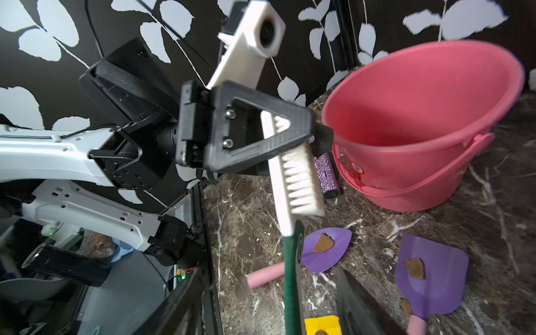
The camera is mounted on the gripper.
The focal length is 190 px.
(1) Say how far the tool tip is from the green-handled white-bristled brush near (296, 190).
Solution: Straight-line range from the fingertips to the green-handled white-bristled brush near (296, 190): 5.5 centimeters.
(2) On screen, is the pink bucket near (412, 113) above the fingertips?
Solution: Yes.
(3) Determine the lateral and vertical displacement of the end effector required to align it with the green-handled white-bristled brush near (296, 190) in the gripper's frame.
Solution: Aligning the claw with the green-handled white-bristled brush near (296, 190) in the tool frame takes 2.0 centimeters to the right and 2.0 centimeters up.
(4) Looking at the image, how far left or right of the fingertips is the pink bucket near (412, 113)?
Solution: To line the gripper up with the pink bucket near (412, 113), it needs to move 26.2 centimeters to the right.
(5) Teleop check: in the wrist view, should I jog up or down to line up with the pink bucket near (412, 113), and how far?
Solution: The up/down move of the end effector in its own frame that lines it up with the pink bucket near (412, 113) is 2.5 centimeters up.
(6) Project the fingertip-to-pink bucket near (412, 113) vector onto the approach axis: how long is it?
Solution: Measured along the approach axis, the fingertips are short of the pink bucket near (412, 113) by 28.7 centimeters.
